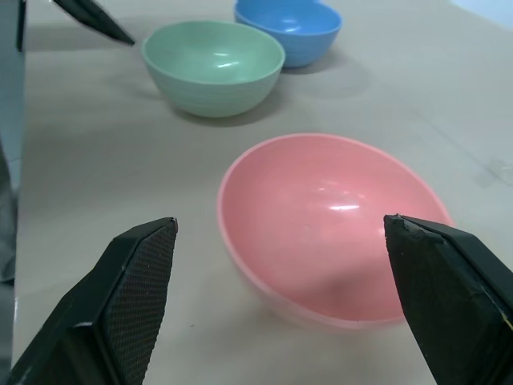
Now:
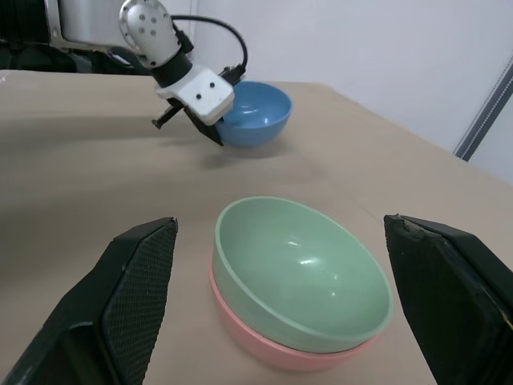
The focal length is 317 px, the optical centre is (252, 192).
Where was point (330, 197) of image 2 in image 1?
[390, 120]
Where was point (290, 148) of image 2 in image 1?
[344, 60]
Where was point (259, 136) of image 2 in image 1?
[304, 44]
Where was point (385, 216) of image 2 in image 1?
on the gripper
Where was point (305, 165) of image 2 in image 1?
[361, 80]
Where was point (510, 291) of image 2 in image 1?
on the gripper
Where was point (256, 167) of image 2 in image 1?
[300, 83]
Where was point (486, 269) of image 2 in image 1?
on the gripper
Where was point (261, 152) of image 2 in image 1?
[307, 65]
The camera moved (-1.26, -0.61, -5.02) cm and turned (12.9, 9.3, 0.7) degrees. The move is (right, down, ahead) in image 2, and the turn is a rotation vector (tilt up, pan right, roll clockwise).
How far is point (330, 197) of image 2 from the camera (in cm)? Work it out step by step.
In image 1: (390, 120)
Lens distortion: small
Without the rotation = (390, 120) rotated by (-12.9, -9.3, -0.7) degrees = (329, 193)
Parallax in y = 193 - 197 = -4 px, too small to triangulate
Estimated depth ≈ 41.3 cm
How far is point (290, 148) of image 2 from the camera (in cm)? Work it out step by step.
In image 1: (344, 60)
Lens distortion: small
Without the rotation = (344, 60) rotated by (-12.9, -9.3, -0.7) degrees = (285, 140)
Parallax in y = 140 - 148 = -8 px, too small to triangulate
Estimated depth ≈ 50.0 cm
